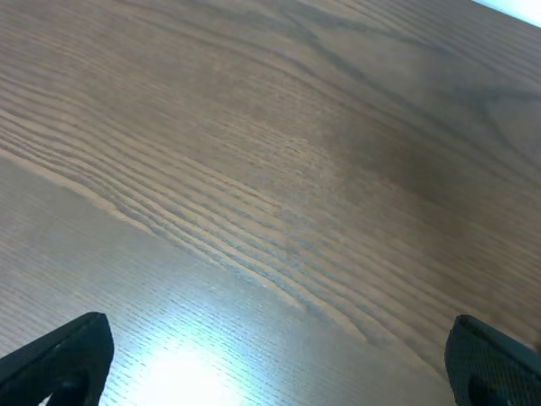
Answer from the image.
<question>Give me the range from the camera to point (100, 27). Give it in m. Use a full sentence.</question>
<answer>Point (100, 27) has a depth from the camera of 0.387 m.</answer>
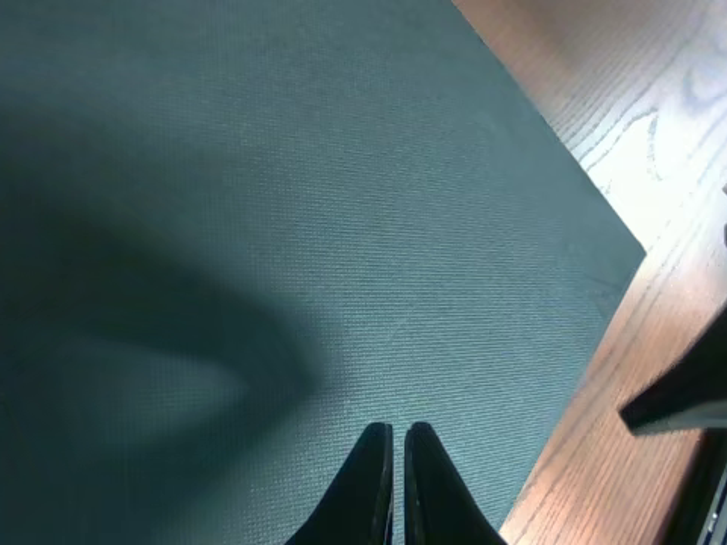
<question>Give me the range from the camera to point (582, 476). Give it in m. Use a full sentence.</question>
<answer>Point (582, 476) has a depth from the camera of 0.288 m.</answer>
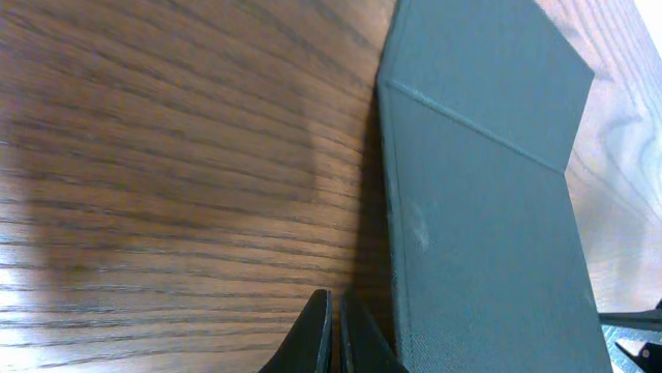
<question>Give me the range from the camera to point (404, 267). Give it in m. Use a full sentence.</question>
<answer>Point (404, 267) has a depth from the camera of 0.111 m.</answer>
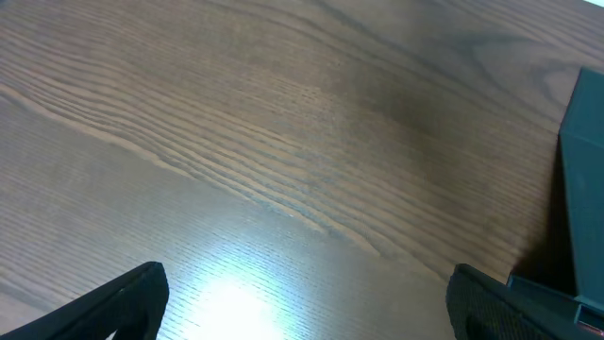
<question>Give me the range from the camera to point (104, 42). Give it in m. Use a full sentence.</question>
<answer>Point (104, 42) has a depth from the camera of 0.355 m.</answer>
